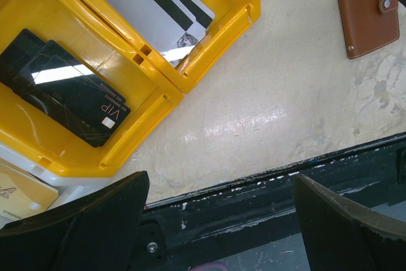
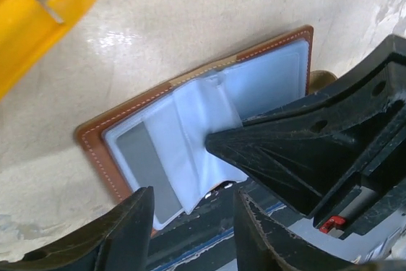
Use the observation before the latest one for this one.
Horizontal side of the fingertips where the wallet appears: right
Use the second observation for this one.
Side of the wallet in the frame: left.
